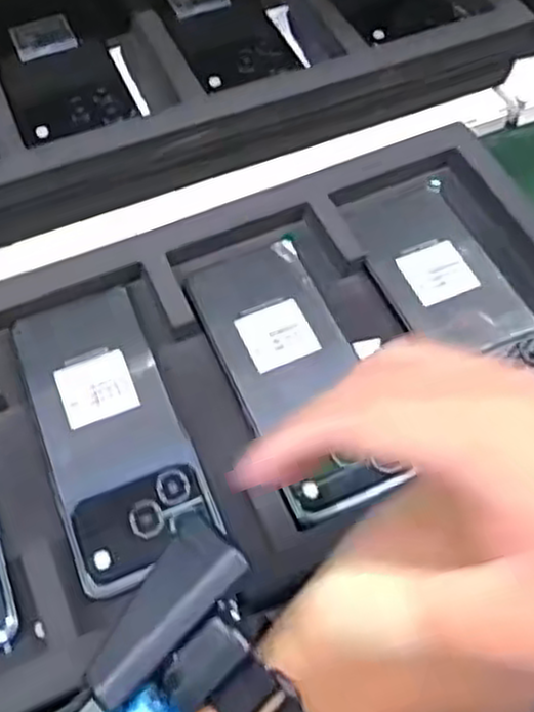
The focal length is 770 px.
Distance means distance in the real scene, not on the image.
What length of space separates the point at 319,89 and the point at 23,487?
301 millimetres

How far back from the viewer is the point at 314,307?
0.471m

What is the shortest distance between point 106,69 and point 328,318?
8.49 inches

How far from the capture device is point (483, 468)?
232mm

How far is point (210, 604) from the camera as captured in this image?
0.291 metres

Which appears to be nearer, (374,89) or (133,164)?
(133,164)

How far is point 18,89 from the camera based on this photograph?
0.452m

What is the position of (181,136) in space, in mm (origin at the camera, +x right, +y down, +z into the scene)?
(-51, -133, 449)

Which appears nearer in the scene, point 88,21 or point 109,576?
point 109,576

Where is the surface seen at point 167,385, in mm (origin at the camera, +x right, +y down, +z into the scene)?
(-57, 16, 441)

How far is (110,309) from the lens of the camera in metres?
0.454

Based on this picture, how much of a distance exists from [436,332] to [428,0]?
0.254 metres

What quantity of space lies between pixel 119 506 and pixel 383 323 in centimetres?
19.0

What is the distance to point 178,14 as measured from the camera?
1.644 feet

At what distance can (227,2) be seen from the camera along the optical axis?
51.3cm

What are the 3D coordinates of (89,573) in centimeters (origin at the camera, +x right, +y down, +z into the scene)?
(-8.8, 10.5, 39.1)

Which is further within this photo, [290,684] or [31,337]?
[31,337]

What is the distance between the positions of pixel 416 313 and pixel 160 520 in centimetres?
19.8

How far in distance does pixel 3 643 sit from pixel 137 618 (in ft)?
0.402

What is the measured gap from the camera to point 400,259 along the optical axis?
496 mm

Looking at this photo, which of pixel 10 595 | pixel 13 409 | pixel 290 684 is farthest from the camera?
pixel 13 409

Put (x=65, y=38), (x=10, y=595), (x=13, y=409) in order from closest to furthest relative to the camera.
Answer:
1. (x=10, y=595)
2. (x=13, y=409)
3. (x=65, y=38)

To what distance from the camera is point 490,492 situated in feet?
0.759
